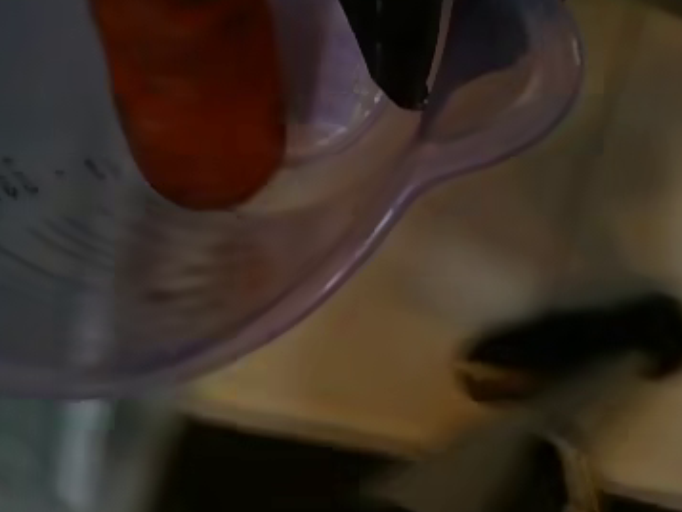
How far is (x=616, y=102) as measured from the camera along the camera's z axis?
640 millimetres

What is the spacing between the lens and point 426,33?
8.1cm

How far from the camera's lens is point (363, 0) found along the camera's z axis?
0.077 meters

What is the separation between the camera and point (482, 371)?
2.352 ft
